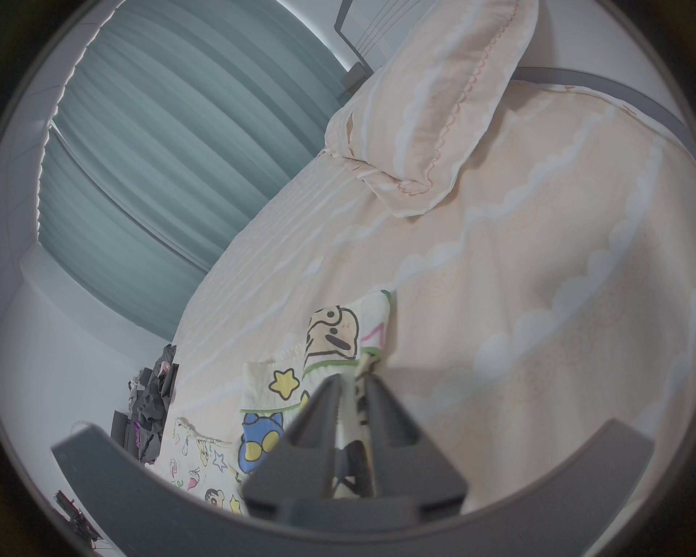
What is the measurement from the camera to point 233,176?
103.0 cm

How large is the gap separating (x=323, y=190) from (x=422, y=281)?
30.0 centimetres

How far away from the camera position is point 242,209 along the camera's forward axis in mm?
1176

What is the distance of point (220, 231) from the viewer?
48.13 inches

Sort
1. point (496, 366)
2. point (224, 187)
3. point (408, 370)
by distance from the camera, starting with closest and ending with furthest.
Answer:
point (496, 366), point (408, 370), point (224, 187)

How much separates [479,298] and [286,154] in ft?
4.39

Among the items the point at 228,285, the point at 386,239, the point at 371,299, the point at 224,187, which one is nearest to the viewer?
the point at 371,299

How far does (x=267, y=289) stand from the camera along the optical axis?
0.26m

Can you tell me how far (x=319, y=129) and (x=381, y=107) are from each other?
1167 mm

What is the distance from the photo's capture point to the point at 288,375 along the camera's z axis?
126 mm

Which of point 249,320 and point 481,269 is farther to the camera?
point 249,320

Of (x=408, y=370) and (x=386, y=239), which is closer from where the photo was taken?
(x=408, y=370)

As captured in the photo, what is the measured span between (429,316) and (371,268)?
0.06 metres

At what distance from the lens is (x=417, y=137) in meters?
0.15

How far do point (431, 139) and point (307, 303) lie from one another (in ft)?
0.65

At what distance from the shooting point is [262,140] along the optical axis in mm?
946

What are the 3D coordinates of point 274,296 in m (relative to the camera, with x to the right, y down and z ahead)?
(-0.093, 0.022, 0.229)

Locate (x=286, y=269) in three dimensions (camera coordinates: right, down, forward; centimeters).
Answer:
(-8.3, -1.4, 24.8)

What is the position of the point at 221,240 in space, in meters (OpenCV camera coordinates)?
(-0.974, -0.301, 1.268)

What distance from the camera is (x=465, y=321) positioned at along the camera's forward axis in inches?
3.49

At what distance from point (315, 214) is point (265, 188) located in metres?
1.11

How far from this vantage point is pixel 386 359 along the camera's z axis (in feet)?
0.33

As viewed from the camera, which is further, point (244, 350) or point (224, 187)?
point (224, 187)
